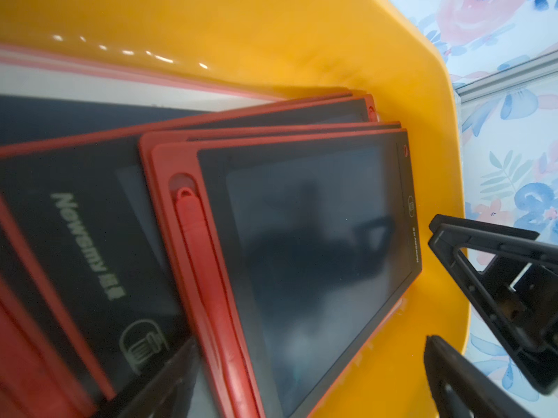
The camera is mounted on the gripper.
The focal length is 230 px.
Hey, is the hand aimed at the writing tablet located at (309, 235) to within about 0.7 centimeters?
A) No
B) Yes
A
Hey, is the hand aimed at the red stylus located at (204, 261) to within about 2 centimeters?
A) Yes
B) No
B
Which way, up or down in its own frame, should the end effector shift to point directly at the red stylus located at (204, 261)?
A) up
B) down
A
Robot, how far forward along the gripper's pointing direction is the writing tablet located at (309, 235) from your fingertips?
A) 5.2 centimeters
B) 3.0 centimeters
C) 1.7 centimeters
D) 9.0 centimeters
A
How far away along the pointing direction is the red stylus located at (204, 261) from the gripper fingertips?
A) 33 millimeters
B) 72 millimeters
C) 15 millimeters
C
